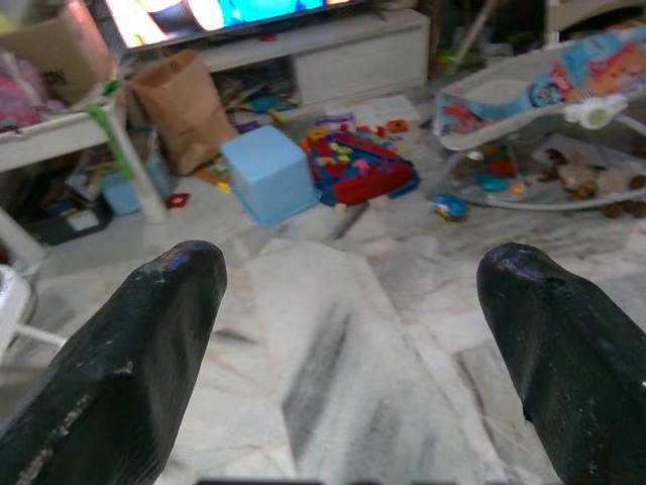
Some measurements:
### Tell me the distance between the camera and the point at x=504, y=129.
Approx. 107.6 centimeters

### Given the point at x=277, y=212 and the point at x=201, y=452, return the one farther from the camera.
The point at x=277, y=212

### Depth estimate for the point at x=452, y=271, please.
Approx. 106.3 centimeters

